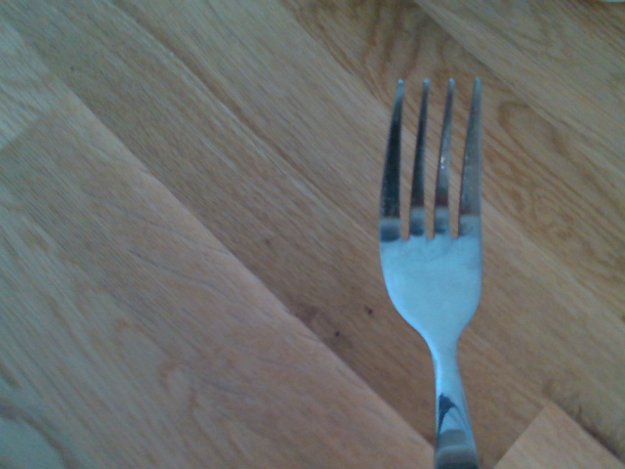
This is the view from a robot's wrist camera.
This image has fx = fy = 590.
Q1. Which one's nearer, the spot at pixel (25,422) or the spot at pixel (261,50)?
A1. The spot at pixel (25,422)

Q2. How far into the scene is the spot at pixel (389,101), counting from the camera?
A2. 28.2 centimeters

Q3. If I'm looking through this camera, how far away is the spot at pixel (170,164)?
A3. 27.2 centimeters

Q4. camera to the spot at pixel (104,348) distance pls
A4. 25.4 centimeters

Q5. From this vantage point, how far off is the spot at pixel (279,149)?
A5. 27.5 centimeters

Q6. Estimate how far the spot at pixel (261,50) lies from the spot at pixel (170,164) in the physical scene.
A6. 7.1 centimeters

